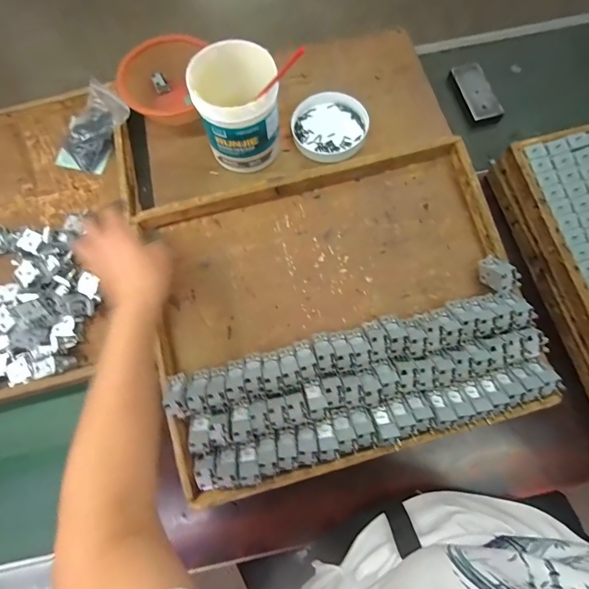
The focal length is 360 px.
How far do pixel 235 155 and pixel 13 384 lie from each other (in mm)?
450

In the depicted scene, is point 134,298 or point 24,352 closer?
point 134,298

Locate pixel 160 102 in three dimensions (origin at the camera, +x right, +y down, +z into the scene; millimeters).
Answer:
(-230, -330, 615)

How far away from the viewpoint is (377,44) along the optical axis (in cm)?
64.2

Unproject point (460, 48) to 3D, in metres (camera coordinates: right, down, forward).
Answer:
(0.303, -0.450, 0.657)

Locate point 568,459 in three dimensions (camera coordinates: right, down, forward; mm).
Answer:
(367, 221, 482)

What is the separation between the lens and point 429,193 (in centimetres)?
54.1

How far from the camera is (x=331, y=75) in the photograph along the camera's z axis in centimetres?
63.5

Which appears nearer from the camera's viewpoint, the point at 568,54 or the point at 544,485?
the point at 544,485

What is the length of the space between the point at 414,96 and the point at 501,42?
0.205 meters

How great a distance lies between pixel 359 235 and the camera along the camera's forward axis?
1.755ft

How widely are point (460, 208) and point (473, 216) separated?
22 millimetres

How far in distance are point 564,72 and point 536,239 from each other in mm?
357

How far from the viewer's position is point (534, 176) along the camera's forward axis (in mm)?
513

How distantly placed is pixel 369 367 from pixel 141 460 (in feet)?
0.929

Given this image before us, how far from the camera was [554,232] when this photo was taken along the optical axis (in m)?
0.497

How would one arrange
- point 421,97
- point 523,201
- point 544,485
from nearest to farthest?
point 544,485
point 523,201
point 421,97

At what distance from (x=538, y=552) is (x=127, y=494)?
323 mm

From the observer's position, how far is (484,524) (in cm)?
36.8

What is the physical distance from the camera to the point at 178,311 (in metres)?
0.512

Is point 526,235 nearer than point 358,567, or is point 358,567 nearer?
point 358,567

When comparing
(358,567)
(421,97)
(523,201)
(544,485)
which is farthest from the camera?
(421,97)

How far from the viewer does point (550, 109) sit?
655 mm
